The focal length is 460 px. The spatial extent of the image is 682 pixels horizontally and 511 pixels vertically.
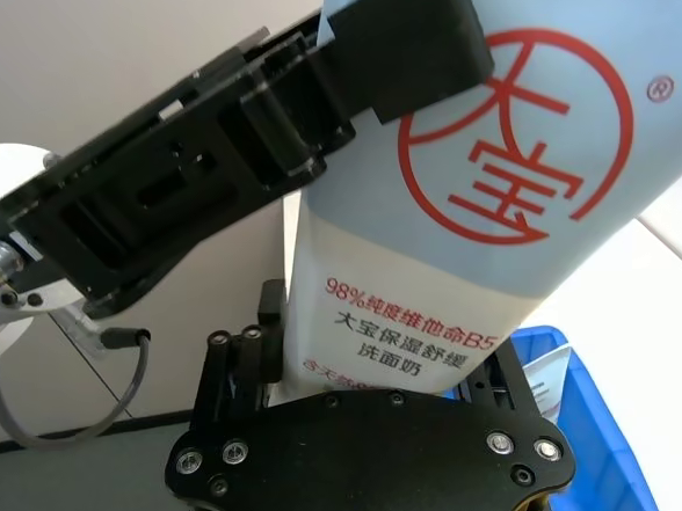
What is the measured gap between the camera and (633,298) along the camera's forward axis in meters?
0.516

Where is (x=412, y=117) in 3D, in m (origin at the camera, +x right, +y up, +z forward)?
(0.010, 0.020, 0.066)

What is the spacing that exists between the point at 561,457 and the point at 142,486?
139.9cm

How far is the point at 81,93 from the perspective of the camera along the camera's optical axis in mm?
710

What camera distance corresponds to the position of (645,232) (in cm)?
59.4

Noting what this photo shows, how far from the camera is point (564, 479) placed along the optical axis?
0.104 m

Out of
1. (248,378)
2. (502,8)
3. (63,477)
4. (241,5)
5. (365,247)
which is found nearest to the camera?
(502,8)

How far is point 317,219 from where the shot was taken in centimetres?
9.7

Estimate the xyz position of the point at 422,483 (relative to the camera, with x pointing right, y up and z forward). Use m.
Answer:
(0.018, -0.051, 0.101)

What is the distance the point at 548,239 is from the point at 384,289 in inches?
1.51

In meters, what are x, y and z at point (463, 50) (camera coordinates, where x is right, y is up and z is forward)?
(0.015, 0.025, 0.055)

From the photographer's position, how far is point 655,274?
534mm

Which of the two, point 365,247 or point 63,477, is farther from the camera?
point 63,477

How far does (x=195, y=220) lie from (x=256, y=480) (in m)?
0.063

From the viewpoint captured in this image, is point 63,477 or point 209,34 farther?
point 63,477

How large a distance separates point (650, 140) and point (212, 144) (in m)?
0.061

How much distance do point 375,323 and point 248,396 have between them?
0.048m

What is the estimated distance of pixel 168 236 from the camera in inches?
3.04

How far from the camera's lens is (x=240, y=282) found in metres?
1.001

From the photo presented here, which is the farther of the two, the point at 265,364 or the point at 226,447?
the point at 265,364

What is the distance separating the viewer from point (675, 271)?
531 mm

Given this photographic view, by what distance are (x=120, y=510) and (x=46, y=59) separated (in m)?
1.113

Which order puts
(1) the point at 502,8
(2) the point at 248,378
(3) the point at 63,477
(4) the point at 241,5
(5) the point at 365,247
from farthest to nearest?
(3) the point at 63,477
(4) the point at 241,5
(2) the point at 248,378
(5) the point at 365,247
(1) the point at 502,8
